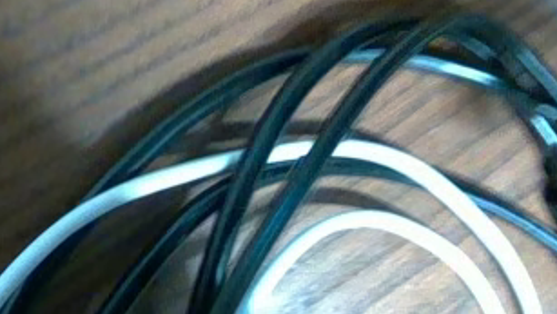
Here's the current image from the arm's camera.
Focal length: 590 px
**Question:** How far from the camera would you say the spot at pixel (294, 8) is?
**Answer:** 11.4 cm

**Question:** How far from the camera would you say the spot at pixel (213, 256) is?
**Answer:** 10.1 cm

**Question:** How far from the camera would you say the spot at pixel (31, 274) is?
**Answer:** 8.9 cm

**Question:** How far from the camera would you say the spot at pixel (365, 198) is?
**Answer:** 12.5 cm

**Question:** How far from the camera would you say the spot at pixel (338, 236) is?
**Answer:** 12.2 cm

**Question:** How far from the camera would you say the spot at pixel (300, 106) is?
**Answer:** 11.6 cm

